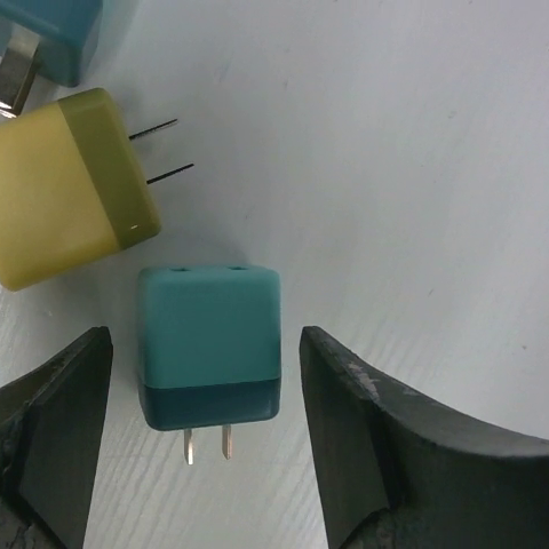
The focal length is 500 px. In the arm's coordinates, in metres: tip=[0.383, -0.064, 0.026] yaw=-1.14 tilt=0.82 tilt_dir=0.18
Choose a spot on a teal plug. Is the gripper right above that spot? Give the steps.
Teal plug: at (209, 344)
Going straight down, the gripper lands at: (206, 337)
Gap right in the image ~ -0.002 m
Gap up in the image ~ 0.001 m
Image right, in the arm's axes = (cos(yaw), sin(yaw)) = (cos(-1.14), sin(-1.14)) = (0.418, -0.909)
Image up, in the arm's axes = (-sin(yaw), cos(yaw)) = (0.909, 0.418)
Move = gap right * image right + gap up * image up = -0.002 * (0.418, -0.909) + 0.001 * (0.909, 0.418) = (0.000, 0.002) m
New position = tip + move = (0.383, -0.064) + (0.000, 0.002) = (0.383, -0.062) m
Distance to move = sqrt(0.000**2 + 0.002**2) = 0.002 m
Lined up (within 0.02 m)? 0.002 < 0.02, so yes
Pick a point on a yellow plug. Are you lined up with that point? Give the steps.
Yellow plug: at (45, 189)
Going straight down, the gripper lands at: (206, 337)
Gap right in the image ~ -0.044 m
Gap up in the image ~ 0.043 m
Image right, in the arm's axes = (cos(yaw), sin(yaw)) = (cos(-1.14), sin(-1.14)) = (0.418, -0.909)
Image up, in the arm's axes = (-sin(yaw), cos(yaw)) = (0.909, 0.418)
Move = gap right * image right + gap up * image up = -0.044 * (0.418, -0.909) + 0.043 * (0.909, 0.418) = (0.021, 0.058) m
New position = tip + move = (0.383, -0.064) + (0.021, 0.058) = (0.404, -0.006) m
Distance to move = sqrt(0.021**2 + 0.058**2) = 0.062 m
Lined up (within 0.02 m)? 0.062 >= 0.02, so no
